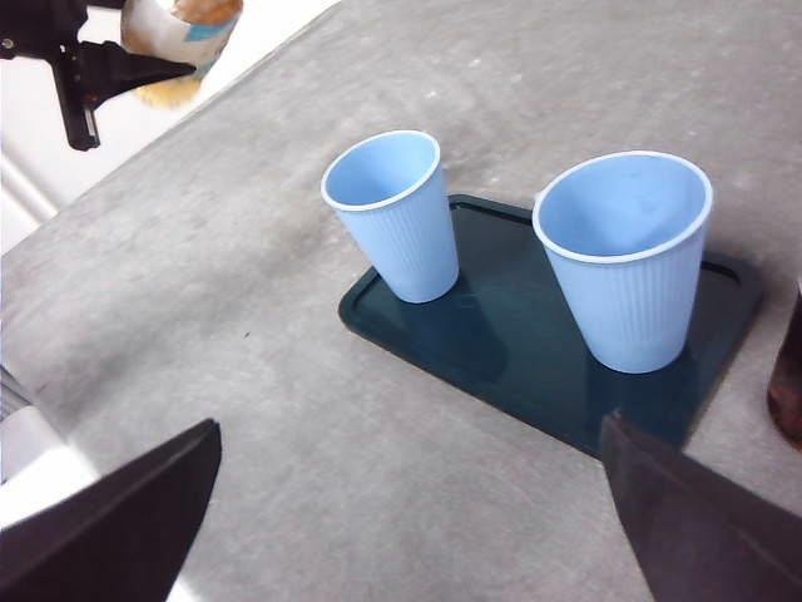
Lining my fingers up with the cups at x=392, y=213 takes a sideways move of 1.2 cm to the left.
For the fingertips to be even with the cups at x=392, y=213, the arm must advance 24.8 cm.
